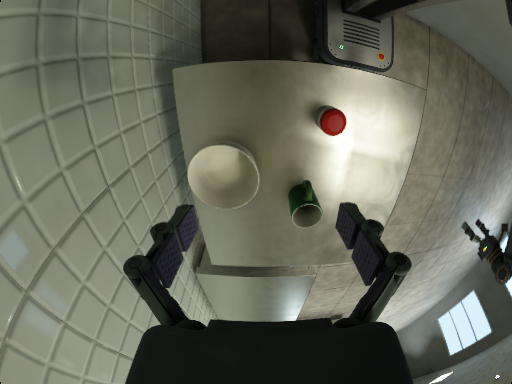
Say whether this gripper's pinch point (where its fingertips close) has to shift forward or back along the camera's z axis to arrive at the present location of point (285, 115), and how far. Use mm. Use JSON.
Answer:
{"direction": "forward", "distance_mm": 275}

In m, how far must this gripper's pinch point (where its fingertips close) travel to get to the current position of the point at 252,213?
0.44

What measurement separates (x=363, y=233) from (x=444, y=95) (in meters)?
1.84

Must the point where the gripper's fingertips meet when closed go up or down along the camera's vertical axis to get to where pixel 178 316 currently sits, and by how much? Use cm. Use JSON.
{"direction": "down", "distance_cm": 3.2}

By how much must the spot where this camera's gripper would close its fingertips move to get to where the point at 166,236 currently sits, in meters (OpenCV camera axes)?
(-0.061, 0.009, -0.035)

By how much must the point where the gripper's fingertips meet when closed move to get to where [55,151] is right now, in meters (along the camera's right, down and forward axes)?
(-0.356, -0.088, 0.058)

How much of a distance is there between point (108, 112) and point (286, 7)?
1.10 m

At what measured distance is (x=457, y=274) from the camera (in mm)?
2681

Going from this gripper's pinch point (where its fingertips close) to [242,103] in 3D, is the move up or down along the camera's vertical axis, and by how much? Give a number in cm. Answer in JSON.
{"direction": "up", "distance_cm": 21.8}

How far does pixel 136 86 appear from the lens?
0.41 meters

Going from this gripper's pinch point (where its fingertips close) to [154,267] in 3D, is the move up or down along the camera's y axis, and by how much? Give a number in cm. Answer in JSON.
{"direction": "down", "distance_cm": 2.1}

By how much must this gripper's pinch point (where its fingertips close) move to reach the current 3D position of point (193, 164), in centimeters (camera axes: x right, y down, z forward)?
(-15.8, -8.4, 30.1)

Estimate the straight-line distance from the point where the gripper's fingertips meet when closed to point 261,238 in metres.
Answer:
0.52

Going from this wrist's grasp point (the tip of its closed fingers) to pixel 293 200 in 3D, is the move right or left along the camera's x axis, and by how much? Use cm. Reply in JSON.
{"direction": "right", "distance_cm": 8.5}

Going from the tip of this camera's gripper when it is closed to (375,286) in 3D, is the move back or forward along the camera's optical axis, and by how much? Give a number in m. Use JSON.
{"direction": "back", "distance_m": 0.075}

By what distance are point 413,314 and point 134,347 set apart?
771.5cm

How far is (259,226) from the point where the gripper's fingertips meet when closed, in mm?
475

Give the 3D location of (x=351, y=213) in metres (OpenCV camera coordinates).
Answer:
(0.063, 0.014, 0.116)

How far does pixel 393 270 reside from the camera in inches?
2.73

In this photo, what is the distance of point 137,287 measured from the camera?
0.08 meters
